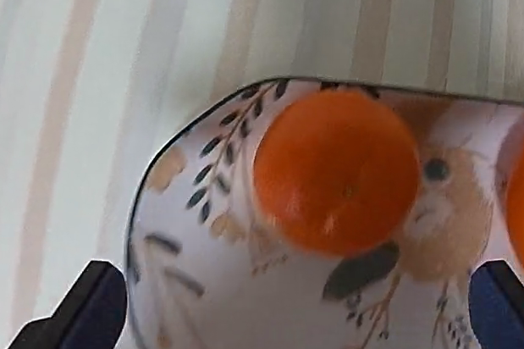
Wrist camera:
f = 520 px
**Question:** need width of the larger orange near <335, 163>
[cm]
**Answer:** About 6.1 centimetres across.

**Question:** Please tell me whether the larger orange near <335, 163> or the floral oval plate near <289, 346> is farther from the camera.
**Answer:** The floral oval plate is farther.

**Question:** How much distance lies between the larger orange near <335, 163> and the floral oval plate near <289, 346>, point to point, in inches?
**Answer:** About 3.8 inches.

